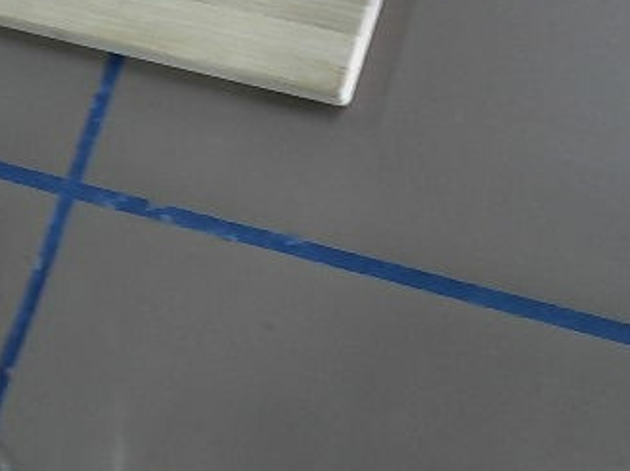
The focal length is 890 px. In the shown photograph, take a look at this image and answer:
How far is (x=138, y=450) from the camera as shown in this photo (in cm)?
46.3

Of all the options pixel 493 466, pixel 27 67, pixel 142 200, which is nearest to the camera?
pixel 493 466

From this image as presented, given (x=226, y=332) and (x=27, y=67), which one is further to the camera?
(x=27, y=67)

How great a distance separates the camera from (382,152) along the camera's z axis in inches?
18.60

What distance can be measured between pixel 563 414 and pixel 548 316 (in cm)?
4.7

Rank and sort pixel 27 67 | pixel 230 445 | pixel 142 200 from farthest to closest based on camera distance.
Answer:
pixel 27 67, pixel 142 200, pixel 230 445

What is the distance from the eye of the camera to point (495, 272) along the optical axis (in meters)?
0.45

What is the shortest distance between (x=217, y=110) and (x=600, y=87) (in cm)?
20.9

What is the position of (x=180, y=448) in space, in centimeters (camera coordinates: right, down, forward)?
(-6.7, 10.7, 45.8)

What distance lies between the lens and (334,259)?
1.525 feet

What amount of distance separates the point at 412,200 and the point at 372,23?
101mm

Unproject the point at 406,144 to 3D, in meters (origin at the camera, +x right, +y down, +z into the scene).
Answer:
(0.049, -0.049, 0.471)

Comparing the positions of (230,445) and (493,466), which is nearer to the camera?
(493,466)

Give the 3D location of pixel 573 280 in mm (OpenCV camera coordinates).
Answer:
(129, 22, 437)

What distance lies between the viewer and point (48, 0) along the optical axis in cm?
51.7

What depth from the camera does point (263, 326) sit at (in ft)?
1.52

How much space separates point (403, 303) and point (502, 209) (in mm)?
71

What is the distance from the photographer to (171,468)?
457 millimetres

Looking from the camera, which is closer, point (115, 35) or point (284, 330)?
point (284, 330)

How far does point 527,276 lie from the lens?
0.44 metres

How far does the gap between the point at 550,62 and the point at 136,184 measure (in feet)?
0.78

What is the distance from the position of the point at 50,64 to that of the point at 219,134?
11.7cm

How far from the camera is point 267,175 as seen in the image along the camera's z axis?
48.3 cm
